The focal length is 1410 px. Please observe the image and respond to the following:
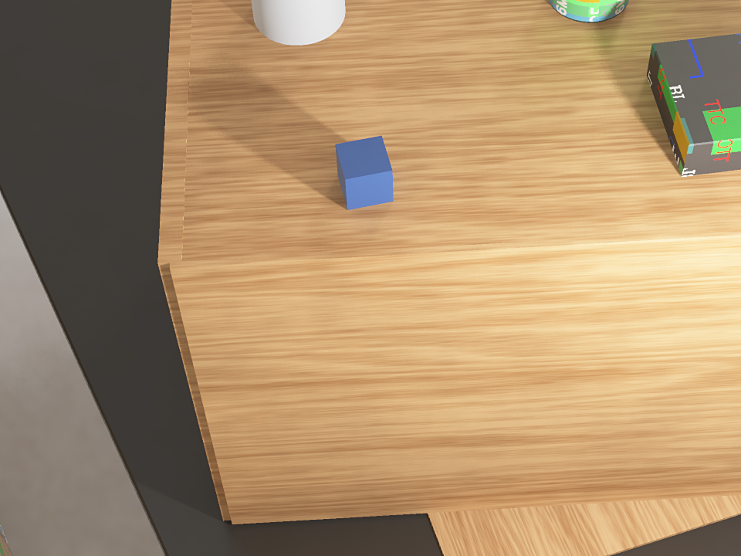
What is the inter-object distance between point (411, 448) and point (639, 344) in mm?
184

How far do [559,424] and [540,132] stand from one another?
21.8 centimetres

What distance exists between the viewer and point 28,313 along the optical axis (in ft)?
6.340

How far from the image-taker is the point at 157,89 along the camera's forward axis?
4.361 ft

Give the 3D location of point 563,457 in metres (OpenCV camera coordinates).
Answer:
(0.136, 0.127, 0.997)

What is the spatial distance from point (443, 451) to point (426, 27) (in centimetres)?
29.1

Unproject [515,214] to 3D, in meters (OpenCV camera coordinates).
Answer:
(0.084, -0.037, 0.814)

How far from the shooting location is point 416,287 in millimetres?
825

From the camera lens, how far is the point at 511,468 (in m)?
1.006

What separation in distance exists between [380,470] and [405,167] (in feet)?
0.850

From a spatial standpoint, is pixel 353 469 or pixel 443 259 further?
pixel 353 469

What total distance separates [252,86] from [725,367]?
35.2 centimetres

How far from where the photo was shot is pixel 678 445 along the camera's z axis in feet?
3.253

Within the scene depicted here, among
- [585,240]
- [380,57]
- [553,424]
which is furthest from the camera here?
[553,424]

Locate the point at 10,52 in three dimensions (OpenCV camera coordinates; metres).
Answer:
(-0.348, -0.217, 1.365)

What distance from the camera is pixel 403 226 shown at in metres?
0.811

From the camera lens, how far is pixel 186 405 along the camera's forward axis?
1121mm

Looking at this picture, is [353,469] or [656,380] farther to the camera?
[353,469]

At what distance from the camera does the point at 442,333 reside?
0.865m

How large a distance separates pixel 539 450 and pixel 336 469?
0.469ft

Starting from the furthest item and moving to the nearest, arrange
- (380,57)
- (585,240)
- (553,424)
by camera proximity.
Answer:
(553,424) → (380,57) → (585,240)

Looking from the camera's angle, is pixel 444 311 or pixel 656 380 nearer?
pixel 444 311

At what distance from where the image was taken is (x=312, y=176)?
0.836 m
